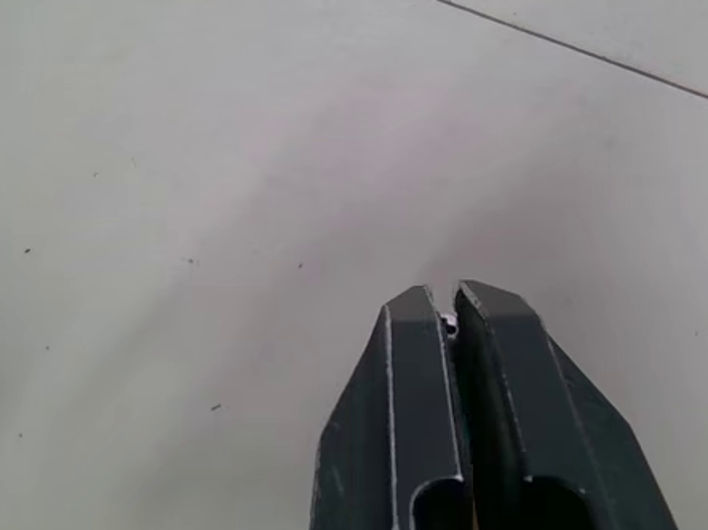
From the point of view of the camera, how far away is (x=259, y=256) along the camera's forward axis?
5.53 inches

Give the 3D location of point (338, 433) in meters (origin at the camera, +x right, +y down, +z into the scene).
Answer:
(-0.002, 0.018, 0.066)

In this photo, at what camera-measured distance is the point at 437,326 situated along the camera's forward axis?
0.253ft

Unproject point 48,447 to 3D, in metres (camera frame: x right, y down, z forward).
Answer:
(-0.060, 0.036, 0.124)

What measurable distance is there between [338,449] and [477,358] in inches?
0.80

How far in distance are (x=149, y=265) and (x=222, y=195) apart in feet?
0.079

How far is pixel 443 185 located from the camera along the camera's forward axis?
0.142 meters

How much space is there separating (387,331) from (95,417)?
77 mm

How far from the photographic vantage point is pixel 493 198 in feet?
0.449

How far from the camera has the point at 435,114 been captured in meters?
0.154

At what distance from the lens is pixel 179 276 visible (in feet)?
0.460

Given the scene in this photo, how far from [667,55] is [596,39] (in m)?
0.017

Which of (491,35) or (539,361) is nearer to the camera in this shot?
(539,361)

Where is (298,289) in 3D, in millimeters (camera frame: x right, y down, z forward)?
(-12, 5, 134)

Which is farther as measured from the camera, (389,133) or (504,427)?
(389,133)

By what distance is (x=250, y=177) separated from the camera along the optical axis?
0.500ft

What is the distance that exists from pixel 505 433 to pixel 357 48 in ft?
0.438

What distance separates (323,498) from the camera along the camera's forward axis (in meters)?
0.060

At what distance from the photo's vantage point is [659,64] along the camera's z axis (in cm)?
14.5

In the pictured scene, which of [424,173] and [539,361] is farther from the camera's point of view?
[424,173]
